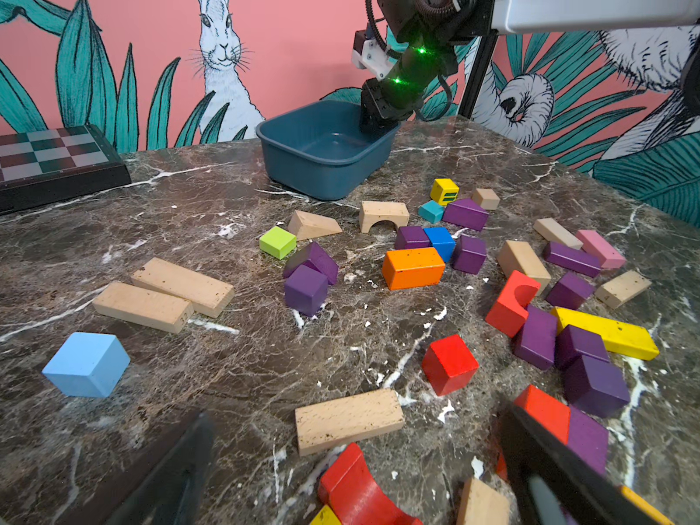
How far is the storage bin at pixel (320,176) in front of your fingers, counting only the direction they point? No need to be exact.
Answer:
about 329 mm
How should I move, left or right, to get my gripper in line with the storage bin at pixel (320,176)?
Answer:
left
